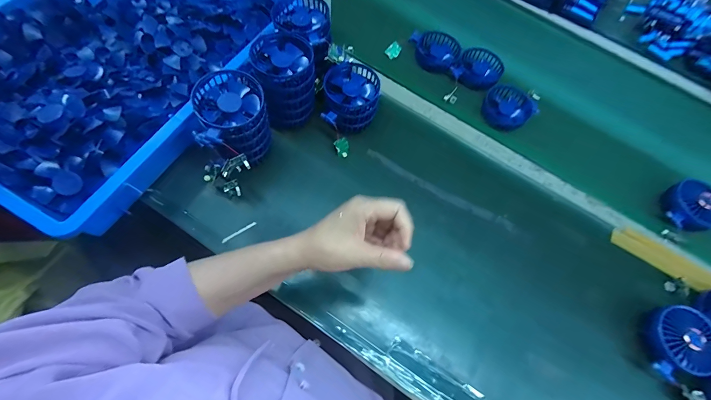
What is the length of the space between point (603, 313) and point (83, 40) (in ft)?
3.128

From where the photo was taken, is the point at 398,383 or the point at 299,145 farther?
the point at 299,145

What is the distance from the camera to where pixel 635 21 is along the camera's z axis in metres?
0.765

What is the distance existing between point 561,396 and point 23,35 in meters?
0.965

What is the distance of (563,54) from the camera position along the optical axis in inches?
26.01

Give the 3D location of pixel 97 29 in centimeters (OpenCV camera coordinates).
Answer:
(-44.8, -29.6, 56.3)

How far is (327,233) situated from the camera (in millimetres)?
326

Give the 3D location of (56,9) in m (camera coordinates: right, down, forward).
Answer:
(-0.493, -0.313, 0.535)

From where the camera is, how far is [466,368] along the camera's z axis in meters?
0.440

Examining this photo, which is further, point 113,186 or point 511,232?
point 511,232

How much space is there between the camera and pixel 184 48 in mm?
524

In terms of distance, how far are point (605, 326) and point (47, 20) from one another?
3.294 feet

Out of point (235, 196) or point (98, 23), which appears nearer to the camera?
point (235, 196)

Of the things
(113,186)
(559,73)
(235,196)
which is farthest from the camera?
(559,73)

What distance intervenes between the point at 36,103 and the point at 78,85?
75mm

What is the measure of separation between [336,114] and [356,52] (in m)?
0.176

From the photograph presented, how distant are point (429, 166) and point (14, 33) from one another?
68.9 cm

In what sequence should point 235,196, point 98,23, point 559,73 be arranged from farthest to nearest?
1. point 559,73
2. point 98,23
3. point 235,196

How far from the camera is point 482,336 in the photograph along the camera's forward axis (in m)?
0.463

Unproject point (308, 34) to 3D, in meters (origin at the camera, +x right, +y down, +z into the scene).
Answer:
(-0.070, -0.246, 0.483)

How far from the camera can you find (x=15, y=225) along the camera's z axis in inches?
35.67

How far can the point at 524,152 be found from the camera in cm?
67.8

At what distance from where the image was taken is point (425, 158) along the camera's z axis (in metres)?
0.554
